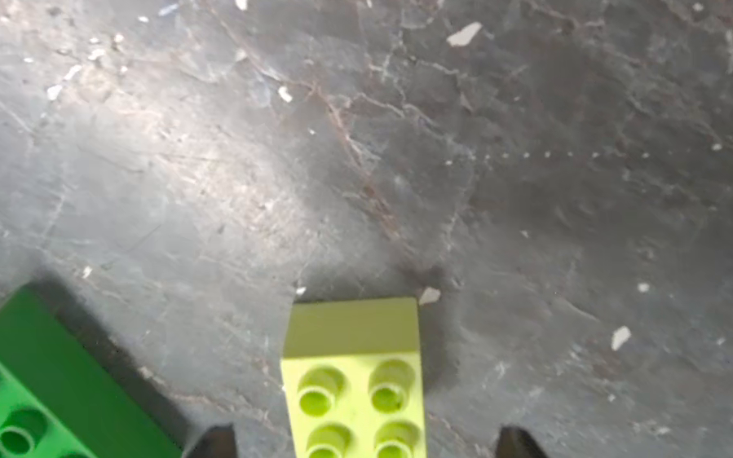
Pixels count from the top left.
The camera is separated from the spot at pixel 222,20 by 11 centimetres.
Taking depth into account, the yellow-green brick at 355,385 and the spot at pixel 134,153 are 7 centimetres apart.
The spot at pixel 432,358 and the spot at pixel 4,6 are 13 centimetres apart.
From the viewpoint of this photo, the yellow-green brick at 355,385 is 13 centimetres away.
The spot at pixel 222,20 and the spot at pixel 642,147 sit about 10 centimetres from each other.
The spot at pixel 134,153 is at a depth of 13 centimetres.
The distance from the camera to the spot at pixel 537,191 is 13 centimetres.
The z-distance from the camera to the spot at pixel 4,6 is 11 centimetres.
